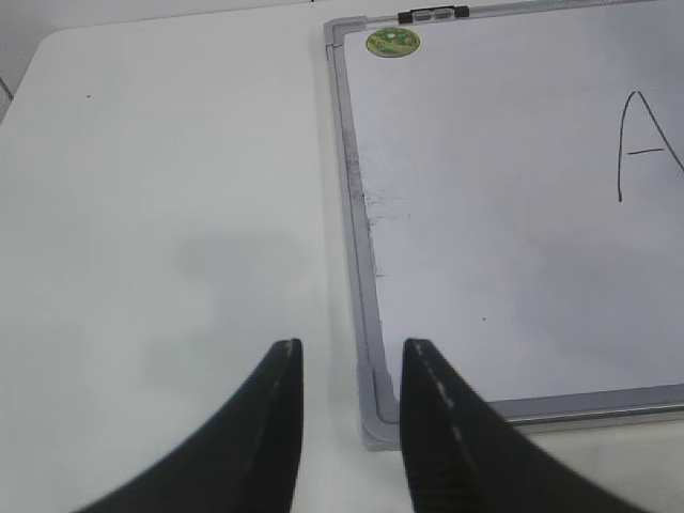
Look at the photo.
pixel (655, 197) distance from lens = 388 mm
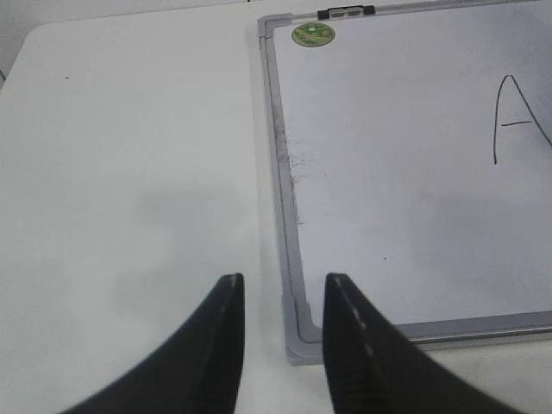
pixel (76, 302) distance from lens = 339 mm
